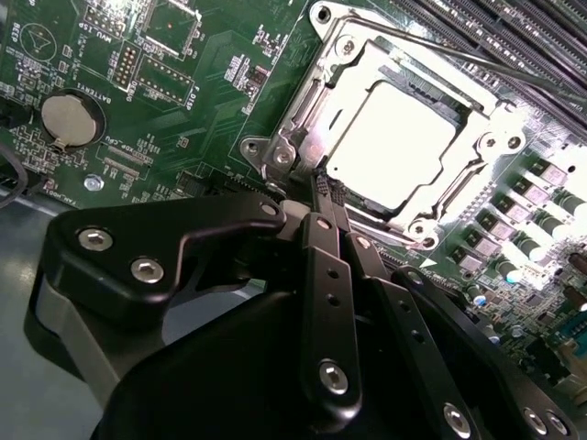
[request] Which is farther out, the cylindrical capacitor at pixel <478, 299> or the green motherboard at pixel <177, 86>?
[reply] the cylindrical capacitor
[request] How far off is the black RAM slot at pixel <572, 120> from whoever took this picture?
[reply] about 14.5cm
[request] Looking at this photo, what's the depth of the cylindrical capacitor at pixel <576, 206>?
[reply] about 15.7cm
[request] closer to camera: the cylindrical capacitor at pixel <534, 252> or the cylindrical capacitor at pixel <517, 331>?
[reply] the cylindrical capacitor at pixel <534, 252>
